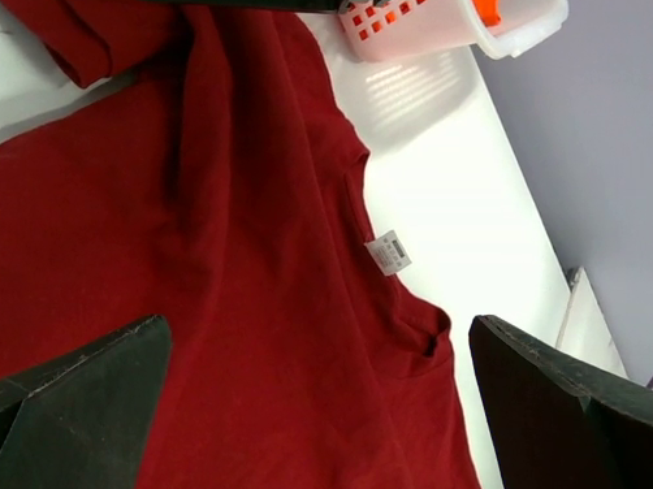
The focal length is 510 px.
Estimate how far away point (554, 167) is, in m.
0.642
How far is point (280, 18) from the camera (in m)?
0.277
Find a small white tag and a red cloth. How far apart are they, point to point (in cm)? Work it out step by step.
Small white tag: pixel (388, 251), depth ≈ 32.1 cm
Red cloth: pixel (197, 199), depth ≈ 22.7 cm
Difference across the image ≈ 9.6 cm
Depth difference = 32.1 − 22.7 = 9.4 cm
Straight-line distance = √(difference across the image² + depth difference²) = √(9.6² + 9.4²) = 13.4 cm
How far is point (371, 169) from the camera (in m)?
0.367
